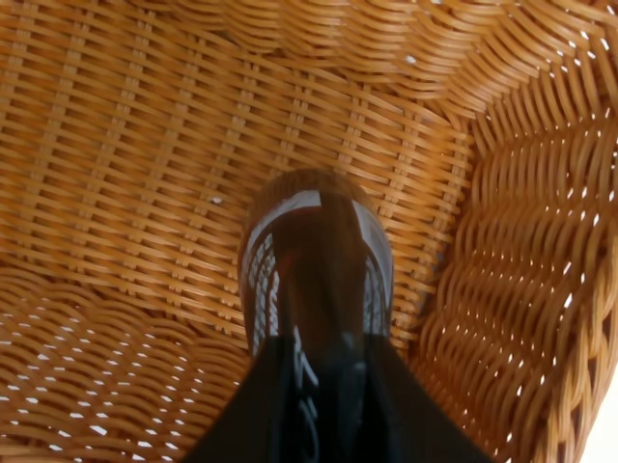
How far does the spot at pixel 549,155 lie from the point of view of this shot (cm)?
18.7 centimetres.
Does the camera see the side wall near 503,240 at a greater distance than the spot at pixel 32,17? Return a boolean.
False
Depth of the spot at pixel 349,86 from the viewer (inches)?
9.0 inches.
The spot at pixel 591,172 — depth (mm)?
167 millimetres.
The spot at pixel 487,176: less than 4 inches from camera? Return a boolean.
False
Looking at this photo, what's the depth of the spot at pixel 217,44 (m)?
0.231 metres.
